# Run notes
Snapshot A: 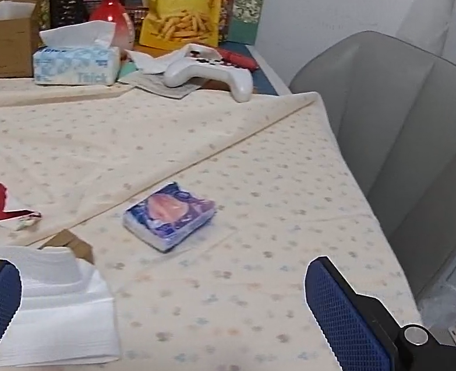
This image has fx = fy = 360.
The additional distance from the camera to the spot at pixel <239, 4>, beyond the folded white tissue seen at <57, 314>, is 67 cm.
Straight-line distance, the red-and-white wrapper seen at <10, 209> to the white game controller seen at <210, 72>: 41 cm.
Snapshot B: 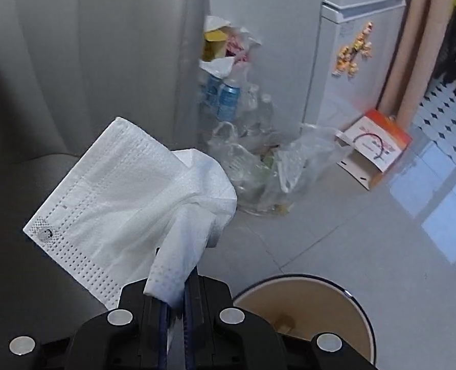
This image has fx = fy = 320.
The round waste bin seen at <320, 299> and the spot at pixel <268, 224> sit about 50 cm from each other.
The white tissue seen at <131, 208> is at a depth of 11 cm.
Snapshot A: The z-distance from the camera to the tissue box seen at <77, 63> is 52 cm.
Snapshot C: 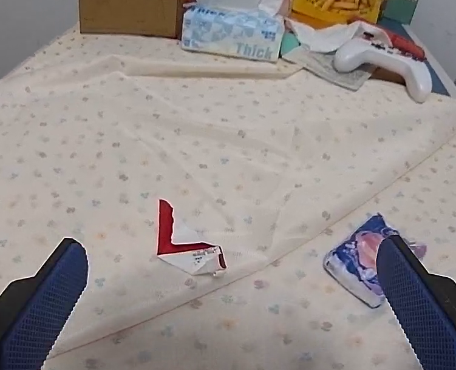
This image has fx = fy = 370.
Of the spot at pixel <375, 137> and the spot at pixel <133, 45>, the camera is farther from the spot at pixel <133, 45>.
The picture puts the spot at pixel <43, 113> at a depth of 37 cm.
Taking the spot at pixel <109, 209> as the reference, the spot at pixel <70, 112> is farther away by 8 cm.
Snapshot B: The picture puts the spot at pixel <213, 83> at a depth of 86 cm.
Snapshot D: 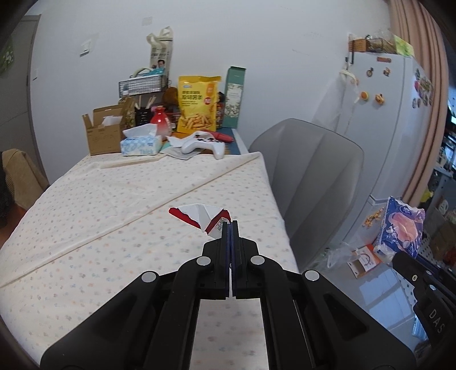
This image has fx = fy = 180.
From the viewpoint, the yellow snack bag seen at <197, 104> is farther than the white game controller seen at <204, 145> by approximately 15 cm.
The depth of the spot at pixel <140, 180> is 42 cm.
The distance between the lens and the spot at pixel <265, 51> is 80 cm.
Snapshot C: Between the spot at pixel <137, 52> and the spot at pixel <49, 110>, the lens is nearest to the spot at pixel <49, 110>.
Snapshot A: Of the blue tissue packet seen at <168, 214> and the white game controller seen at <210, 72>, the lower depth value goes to the blue tissue packet.
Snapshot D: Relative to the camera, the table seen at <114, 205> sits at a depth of 34 cm.
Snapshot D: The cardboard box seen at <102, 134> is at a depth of 52 cm.
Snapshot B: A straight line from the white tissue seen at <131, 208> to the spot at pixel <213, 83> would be 80 cm long.
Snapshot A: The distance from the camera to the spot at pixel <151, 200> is 32 cm.
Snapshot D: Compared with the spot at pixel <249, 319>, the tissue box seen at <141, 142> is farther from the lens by 35 cm.
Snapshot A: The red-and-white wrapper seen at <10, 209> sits 29 cm from the camera.
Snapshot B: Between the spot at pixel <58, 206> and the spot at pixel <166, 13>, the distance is 17 cm.
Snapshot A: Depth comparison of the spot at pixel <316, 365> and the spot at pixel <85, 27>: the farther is the spot at pixel <85, 27>.
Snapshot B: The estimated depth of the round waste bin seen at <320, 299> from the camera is 46 cm.
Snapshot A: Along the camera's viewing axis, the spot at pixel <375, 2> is 99 cm out.
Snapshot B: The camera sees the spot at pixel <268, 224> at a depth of 95 cm.
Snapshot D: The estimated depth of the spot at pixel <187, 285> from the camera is 6 cm.
